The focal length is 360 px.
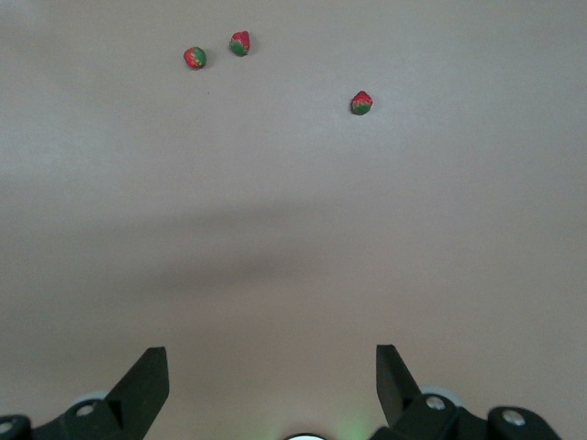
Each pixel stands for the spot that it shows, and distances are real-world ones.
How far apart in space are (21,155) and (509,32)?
84.9cm

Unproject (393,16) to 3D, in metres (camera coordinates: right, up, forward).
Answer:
(0.155, 0.327, 0.561)

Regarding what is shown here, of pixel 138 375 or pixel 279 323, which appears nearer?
pixel 138 375

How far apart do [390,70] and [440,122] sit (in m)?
0.12

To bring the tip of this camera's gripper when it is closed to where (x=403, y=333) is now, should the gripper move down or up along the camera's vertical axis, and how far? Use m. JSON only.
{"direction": "down", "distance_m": 0.151}

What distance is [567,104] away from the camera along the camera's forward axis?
57.5 centimetres

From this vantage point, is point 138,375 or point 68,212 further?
point 68,212

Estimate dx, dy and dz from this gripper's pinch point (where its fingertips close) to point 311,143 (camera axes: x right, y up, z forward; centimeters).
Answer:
(3.7, 19.2, 44.1)

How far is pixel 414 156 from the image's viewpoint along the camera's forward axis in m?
0.60

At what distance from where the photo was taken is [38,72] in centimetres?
59.6

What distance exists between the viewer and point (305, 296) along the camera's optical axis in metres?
0.66

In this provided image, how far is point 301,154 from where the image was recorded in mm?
609

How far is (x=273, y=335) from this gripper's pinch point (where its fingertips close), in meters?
0.54

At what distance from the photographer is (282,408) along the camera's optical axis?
27.80 inches

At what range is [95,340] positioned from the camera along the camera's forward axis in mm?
687

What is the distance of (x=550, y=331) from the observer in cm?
65.6

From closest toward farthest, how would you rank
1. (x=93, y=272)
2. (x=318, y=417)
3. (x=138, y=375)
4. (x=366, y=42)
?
(x=138, y=375), (x=366, y=42), (x=93, y=272), (x=318, y=417)

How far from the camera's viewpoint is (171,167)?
0.62 metres

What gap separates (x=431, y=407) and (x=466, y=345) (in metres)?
0.66

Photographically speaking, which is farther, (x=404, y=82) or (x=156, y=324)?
(x=156, y=324)

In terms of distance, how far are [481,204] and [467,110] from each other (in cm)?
16.3

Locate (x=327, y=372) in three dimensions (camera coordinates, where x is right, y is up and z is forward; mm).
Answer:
(62, -294, 688)

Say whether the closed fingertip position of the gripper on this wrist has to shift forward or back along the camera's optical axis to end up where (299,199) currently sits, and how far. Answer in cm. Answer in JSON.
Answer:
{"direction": "forward", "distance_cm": 46.0}

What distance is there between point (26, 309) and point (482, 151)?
0.89 m

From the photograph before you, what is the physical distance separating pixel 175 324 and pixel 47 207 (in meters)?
0.32

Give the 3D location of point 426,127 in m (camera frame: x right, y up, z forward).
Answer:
(0.220, 0.157, 0.593)

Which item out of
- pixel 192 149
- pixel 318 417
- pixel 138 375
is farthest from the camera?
pixel 318 417
